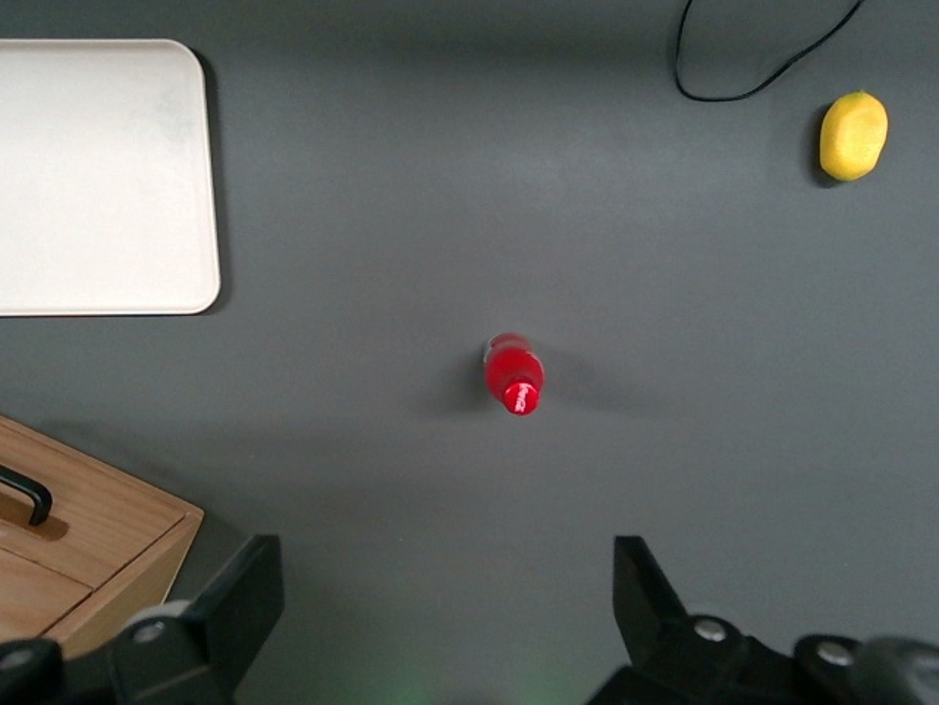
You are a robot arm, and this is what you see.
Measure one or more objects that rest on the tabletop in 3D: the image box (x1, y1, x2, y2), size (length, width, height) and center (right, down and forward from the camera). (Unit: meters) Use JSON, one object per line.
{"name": "red bottle", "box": [483, 333, 544, 416], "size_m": [0.045, 0.042, 0.171], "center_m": [0.039, 0.011, 0.533]}
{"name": "yellow lemon", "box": [820, 91, 888, 181], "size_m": [0.080, 0.052, 0.043], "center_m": [0.380, -0.216, 0.562]}

